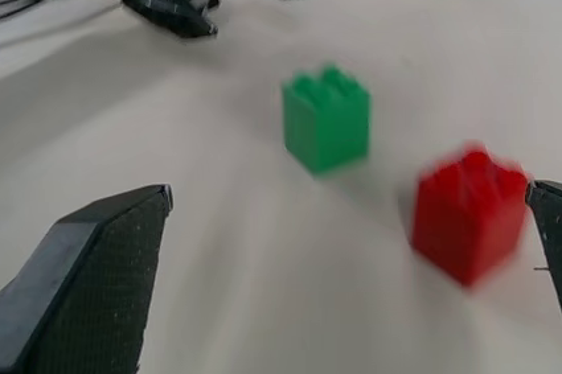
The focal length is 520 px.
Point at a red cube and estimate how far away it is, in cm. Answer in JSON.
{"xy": [471, 200], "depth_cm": 18.1}
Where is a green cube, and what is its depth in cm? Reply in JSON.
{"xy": [327, 103], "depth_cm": 23.6}
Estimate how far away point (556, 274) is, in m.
0.093
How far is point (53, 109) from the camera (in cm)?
30.6
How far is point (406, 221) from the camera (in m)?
0.226
